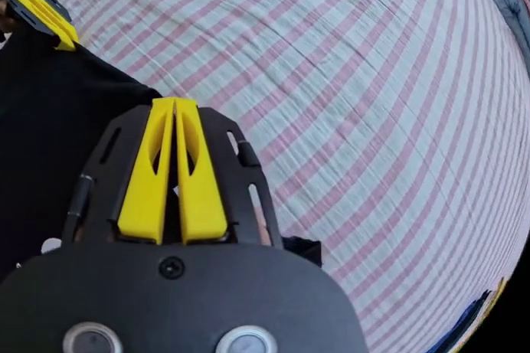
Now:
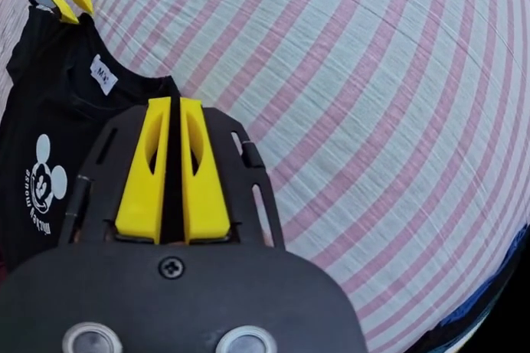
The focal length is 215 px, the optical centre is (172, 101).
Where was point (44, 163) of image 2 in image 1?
hidden
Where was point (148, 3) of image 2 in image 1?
[284, 130]
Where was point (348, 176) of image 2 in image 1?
[398, 303]
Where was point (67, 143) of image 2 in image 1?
hidden
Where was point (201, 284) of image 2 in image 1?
on the gripper
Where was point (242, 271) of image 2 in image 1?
on the gripper
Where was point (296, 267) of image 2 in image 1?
on the gripper
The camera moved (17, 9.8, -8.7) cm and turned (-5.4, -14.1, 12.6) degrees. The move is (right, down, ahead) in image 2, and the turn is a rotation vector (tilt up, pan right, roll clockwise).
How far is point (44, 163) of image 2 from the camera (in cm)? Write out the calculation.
Same point in image 1: hidden, so can't triangulate
Depth by eye ≈ 30.1 cm
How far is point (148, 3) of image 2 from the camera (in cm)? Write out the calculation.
Same point in image 1: (284, 130)
Lens distortion: too large to triangulate
Depth by eye ≈ 23.6 cm
